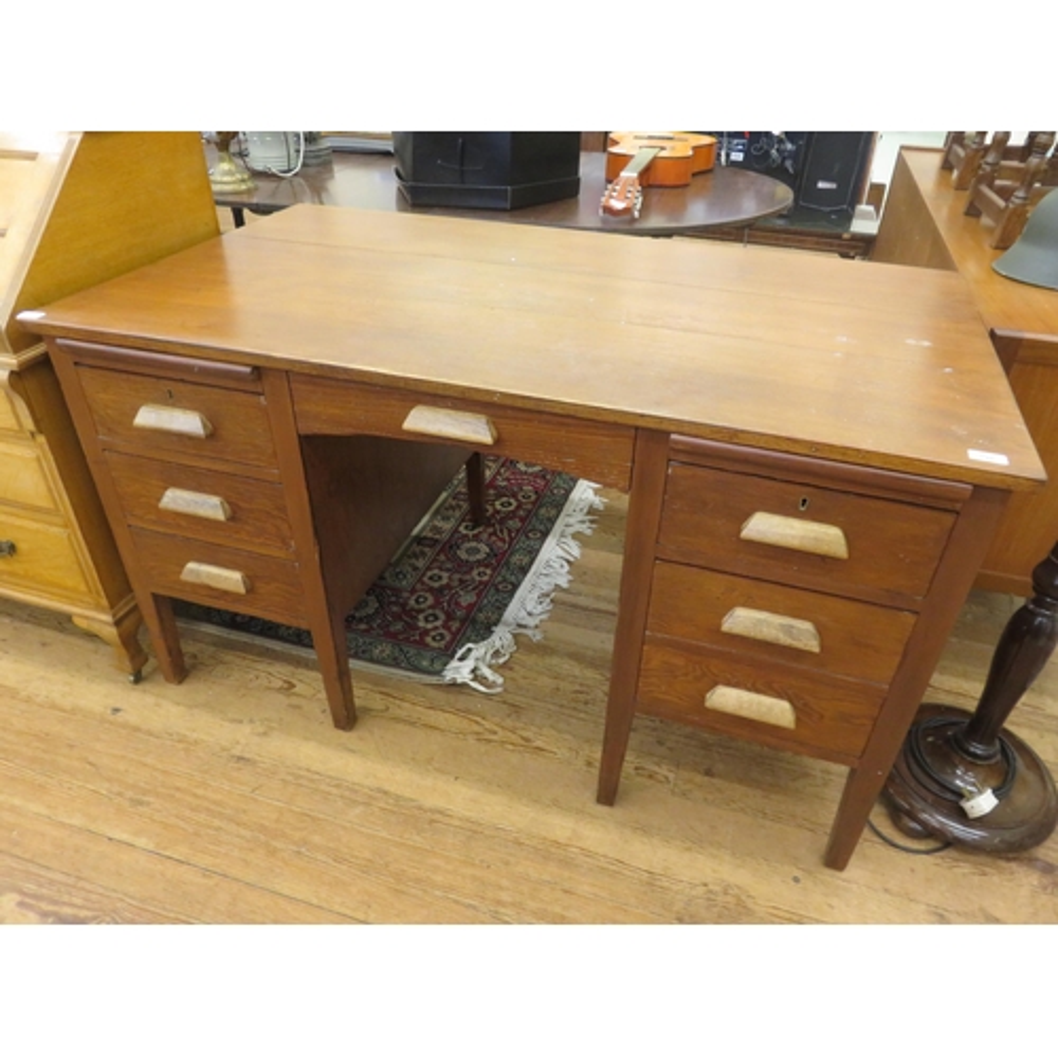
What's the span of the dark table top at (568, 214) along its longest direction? 4.5ft
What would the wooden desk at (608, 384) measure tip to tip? 4.6ft
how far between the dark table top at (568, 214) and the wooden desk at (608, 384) 3.5ft
